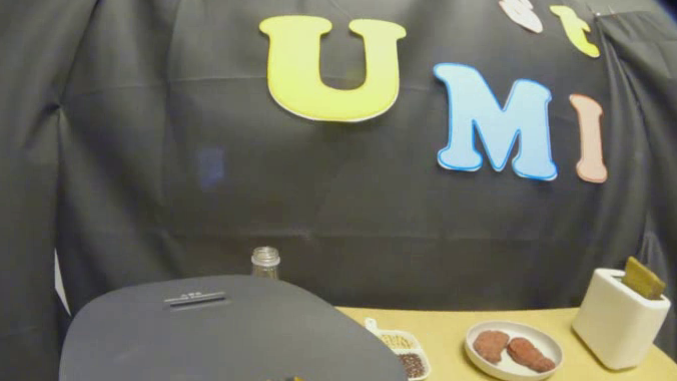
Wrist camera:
Prompt: what depth is the spot at pixel (x=199, y=282) at
(Unit: inches) A rough figure will do.
Response: 10in

Prompt: What's the distance between the spot at pixel (x=383, y=167) and the spot at pixel (x=379, y=285), in inches? A rough figure will do.
Response: 12in

Prompt: distance from camera to the spot at pixel (x=383, y=167), in inches? A rough figure will do.
Response: 28in

Prompt: So how far away from us is the spot at pixel (x=527, y=79) in this picture, in inches? A rough figure will do.
Response: 30in

Prompt: Estimate the distance from the camera to the spot at pixel (x=235, y=54). (Unit: inches) A rough figure will do.
Response: 26in

Prompt: Along the viewing direction, how far away is the spot at pixel (x=379, y=285), in inches? A rough figure will do.
Response: 29in

Prompt: From this vantage point, how far off is the spot at pixel (x=242, y=145), in inches? A rough figure will do.
Response: 26in

